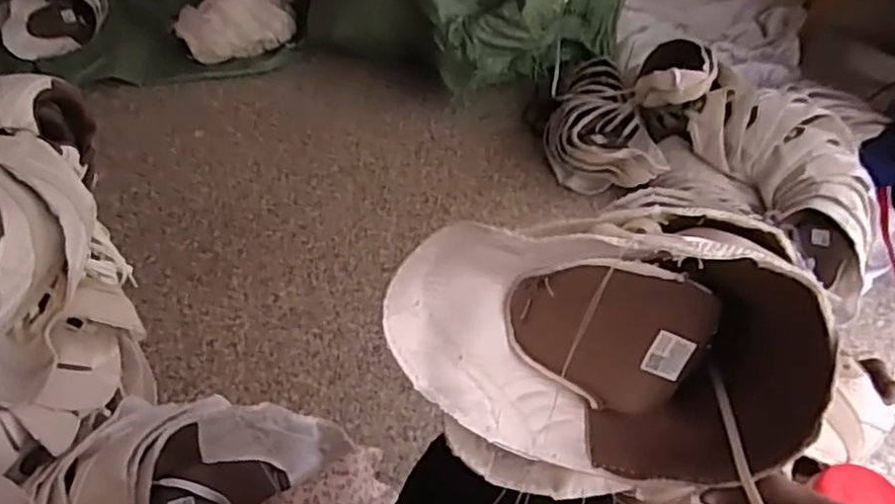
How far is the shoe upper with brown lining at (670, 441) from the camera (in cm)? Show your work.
Opposite edges: (385, 338), (839, 352)
Real span ≈ 25.6 cm
Apparent span = √((839 − 385)² + (352 − 338)²) = 454 px
Focal length ≈ 670 px
Depth = focal length × real span / apparent span = 670 × 25.6 / 454 = 37.8 cm
